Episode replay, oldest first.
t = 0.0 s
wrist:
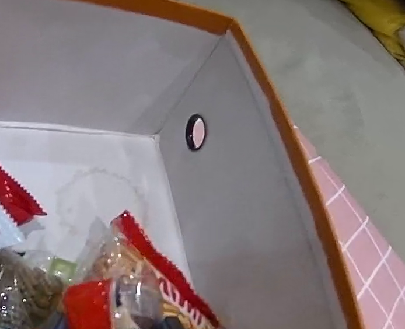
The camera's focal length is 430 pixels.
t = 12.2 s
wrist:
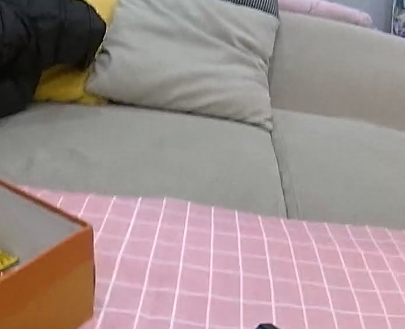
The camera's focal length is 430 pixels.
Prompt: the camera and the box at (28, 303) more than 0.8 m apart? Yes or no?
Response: no

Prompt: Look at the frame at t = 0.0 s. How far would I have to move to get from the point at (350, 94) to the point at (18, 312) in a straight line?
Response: 0.478 m

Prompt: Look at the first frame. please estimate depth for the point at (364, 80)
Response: 0.580 m

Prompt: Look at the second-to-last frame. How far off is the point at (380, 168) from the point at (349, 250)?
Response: 0.151 m

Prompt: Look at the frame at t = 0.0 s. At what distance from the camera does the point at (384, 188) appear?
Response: 0.460 m

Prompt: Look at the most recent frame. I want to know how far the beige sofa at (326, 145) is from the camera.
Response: 1.005 m

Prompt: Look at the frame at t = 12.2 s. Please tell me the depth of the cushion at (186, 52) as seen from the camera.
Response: 1.069 m

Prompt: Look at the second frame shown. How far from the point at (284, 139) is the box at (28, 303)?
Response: 0.768 m

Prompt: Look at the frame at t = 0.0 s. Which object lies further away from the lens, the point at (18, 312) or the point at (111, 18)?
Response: the point at (111, 18)

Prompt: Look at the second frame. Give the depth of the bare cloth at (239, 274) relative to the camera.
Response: 0.547 m

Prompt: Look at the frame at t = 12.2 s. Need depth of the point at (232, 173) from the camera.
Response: 0.820 m

